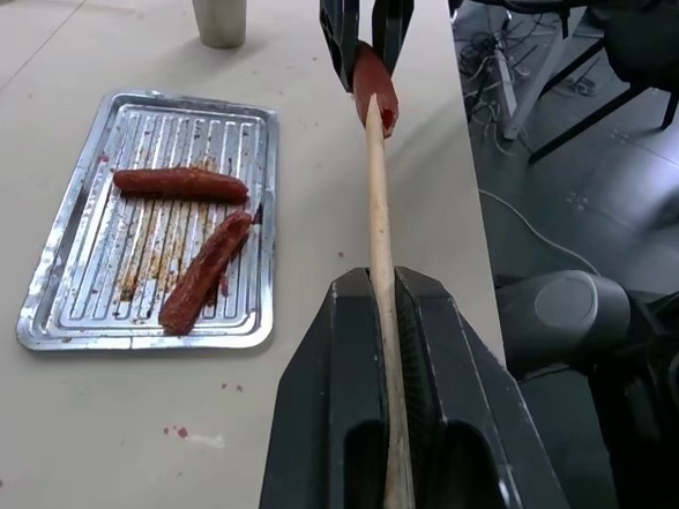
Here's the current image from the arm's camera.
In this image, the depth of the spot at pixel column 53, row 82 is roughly 0.39 meters.
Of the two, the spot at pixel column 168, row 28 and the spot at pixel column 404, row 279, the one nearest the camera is the spot at pixel column 404, row 279.
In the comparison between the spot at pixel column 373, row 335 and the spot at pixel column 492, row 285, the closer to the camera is the spot at pixel column 373, row 335.
